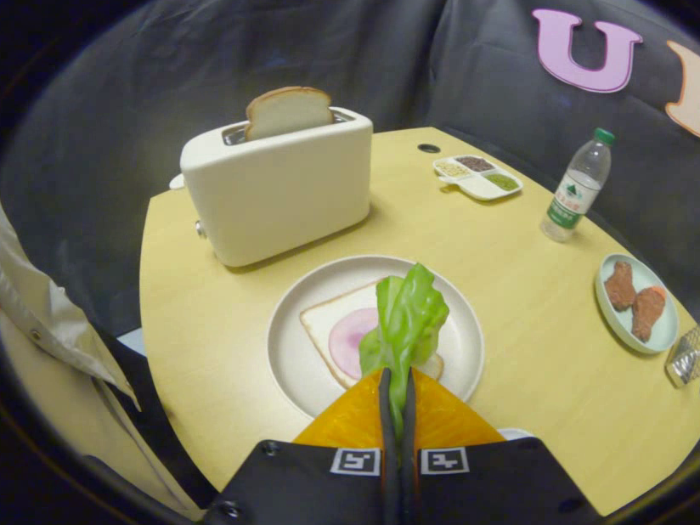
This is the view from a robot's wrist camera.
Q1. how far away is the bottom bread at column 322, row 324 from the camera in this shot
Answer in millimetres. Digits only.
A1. 260

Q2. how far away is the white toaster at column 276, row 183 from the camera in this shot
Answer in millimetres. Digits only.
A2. 268

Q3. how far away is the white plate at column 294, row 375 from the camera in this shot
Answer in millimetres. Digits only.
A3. 239

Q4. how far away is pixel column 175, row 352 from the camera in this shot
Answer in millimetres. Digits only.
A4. 269

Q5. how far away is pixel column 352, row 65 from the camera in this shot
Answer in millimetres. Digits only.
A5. 629

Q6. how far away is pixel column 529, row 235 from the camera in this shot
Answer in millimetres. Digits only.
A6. 384

